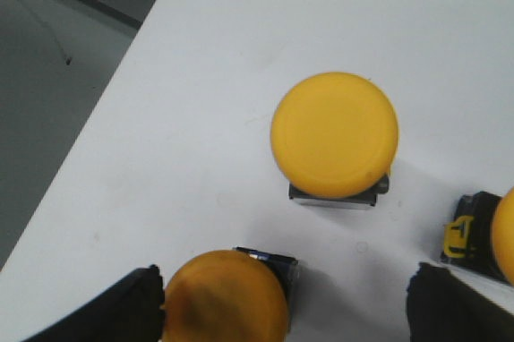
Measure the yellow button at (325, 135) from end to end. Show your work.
Physical span ≈ 3.8 cm
Opposite edges: (271, 135), (398, 135)
Span in pixels = 398 - 271 = 127 px
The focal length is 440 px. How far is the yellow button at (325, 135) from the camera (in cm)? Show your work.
Depth = focal length · physical span / span in pixels = 440 · 3.8 / 127 = 13.2 cm
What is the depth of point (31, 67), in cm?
109.7
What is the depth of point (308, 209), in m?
0.204
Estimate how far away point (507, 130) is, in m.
0.199
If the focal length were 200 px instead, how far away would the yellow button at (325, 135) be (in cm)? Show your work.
Depth = focal length · physical span / span in pixels = 200 · 3.8 / 127 = 6.0 cm
